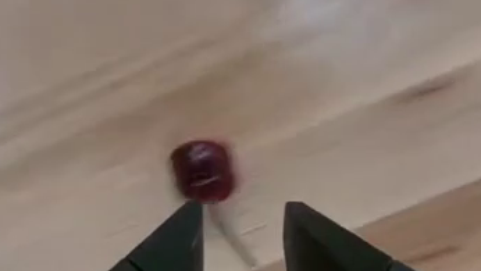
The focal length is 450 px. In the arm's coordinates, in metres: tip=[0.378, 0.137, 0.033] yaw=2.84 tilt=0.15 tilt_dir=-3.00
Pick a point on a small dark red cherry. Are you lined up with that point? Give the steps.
Small dark red cherry: at (199, 157)
Spot straight below the gripper: (228, 178)
Error right in the image ≈ -0.009 m
Error up in the image ≈ 0.008 m
Image right, in the arm's axes = (cos(yaw), sin(yaw)) = (cos(2.84), sin(2.84)) = (-0.955, 0.297)
Image up, in the arm's axes = (-sin(yaw), cos(yaw)) = (-0.297, -0.955)
Move = error right × image right + error up × image up = -0.009 × (-0.955, 0.297) + 0.008 × (-0.297, -0.955) = (0.006, -0.010) m
New position = tip + move = (0.378, 0.137) + (0.006, -0.010) = (0.384, 0.127) m
Distance to move = √(0.006² + (-0.010)²) = 0.012 m
Lined up (within 0.02 m)? 0.012 < 0.02, so yes
